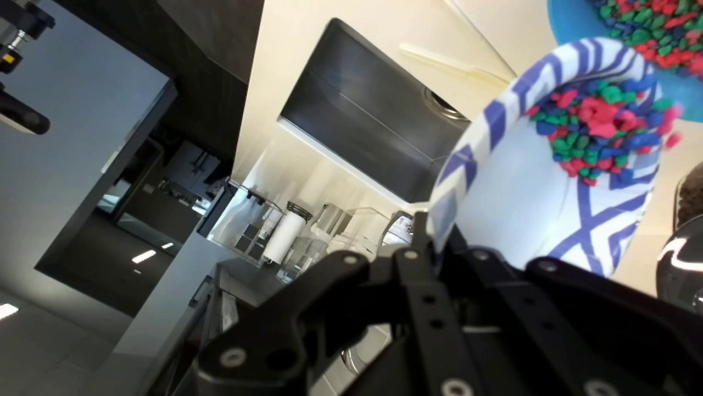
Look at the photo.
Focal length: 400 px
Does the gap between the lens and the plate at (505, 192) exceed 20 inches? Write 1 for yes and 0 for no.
0
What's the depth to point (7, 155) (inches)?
About 147.0 inches.
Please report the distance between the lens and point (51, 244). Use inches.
Approximately 153.6 inches.
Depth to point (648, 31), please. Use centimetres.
That's 25.5 centimetres.
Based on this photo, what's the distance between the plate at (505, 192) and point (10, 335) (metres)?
I get 4.092 metres.
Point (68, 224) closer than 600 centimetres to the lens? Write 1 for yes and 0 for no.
1
